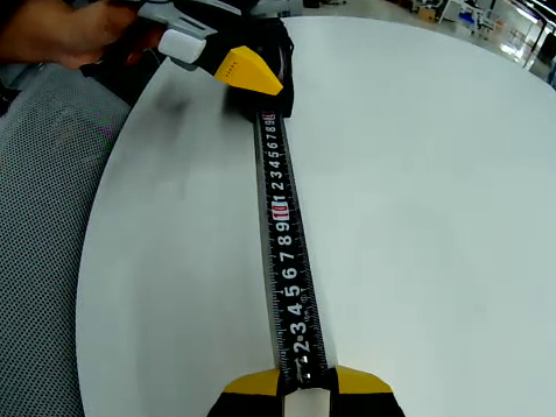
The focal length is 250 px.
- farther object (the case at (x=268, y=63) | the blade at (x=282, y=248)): case
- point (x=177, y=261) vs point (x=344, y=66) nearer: point (x=177, y=261)
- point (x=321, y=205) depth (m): 0.157
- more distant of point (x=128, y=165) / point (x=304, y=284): point (x=128, y=165)
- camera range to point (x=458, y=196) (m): 0.150
